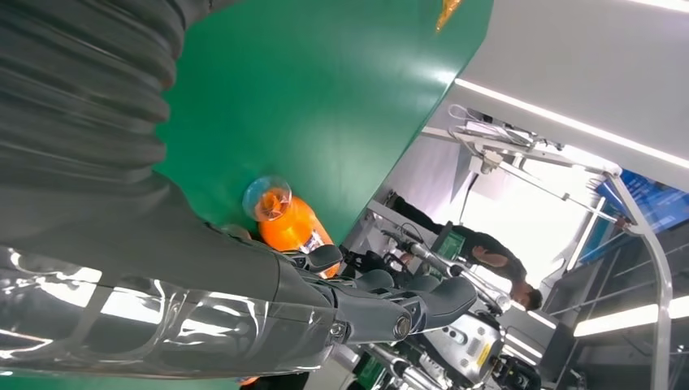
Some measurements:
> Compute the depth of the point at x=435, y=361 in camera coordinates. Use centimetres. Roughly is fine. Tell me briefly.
The depth of the point at x=435, y=361 is 130 centimeters.
